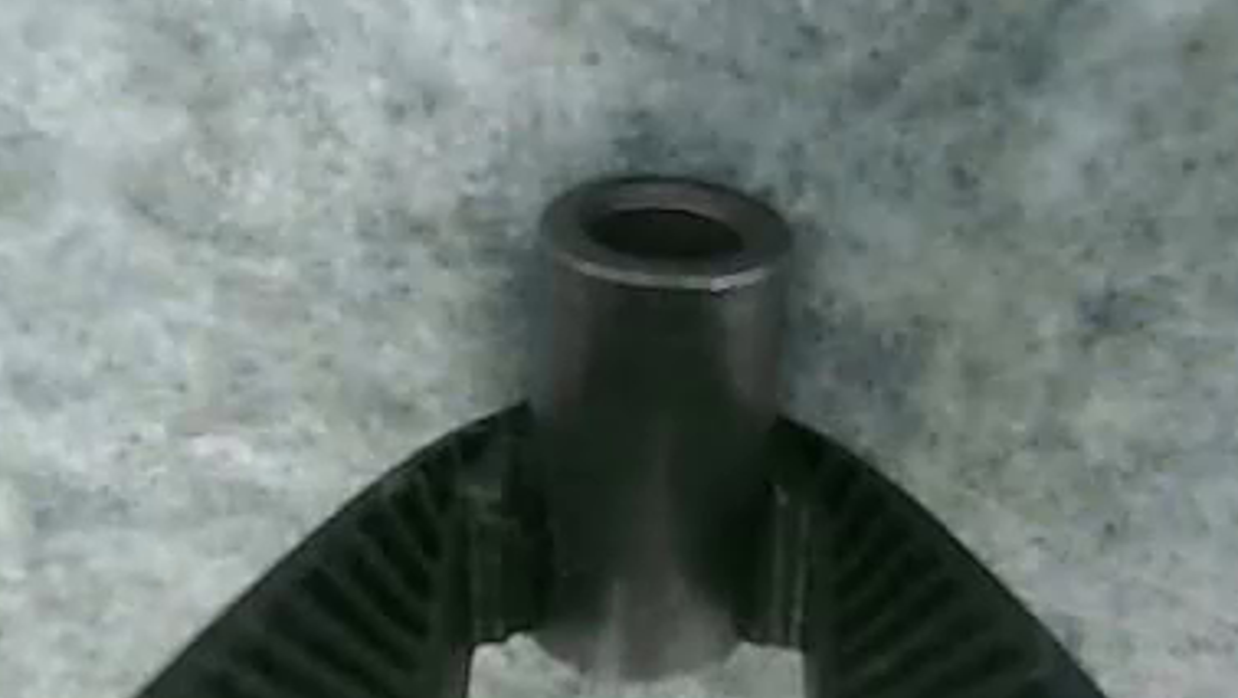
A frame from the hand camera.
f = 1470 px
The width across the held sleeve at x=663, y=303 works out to 1.7 cm.
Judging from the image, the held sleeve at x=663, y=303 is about 3.8 cm long.
